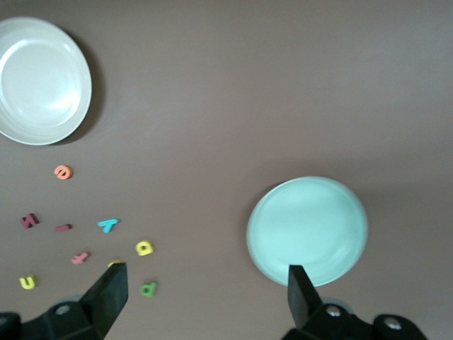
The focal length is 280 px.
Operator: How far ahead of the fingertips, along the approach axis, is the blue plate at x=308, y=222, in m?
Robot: I'd say 0.312m.
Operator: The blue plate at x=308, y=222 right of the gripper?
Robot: Yes
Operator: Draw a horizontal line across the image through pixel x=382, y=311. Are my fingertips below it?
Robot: No.
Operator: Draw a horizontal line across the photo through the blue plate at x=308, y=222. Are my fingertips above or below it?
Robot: In the photo, the fingertips are below the blue plate at x=308, y=222.
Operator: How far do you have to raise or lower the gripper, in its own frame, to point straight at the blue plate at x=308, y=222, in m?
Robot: It's 0.068m down.
